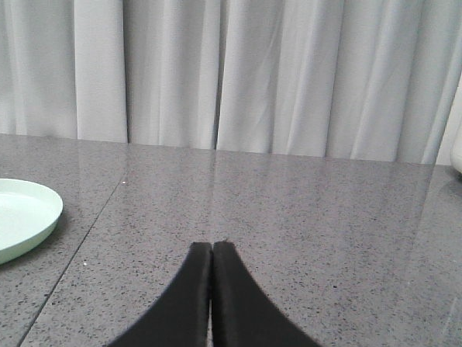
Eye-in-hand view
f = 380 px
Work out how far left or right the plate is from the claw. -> left by 212 millimetres
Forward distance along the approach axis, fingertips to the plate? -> 271 millimetres
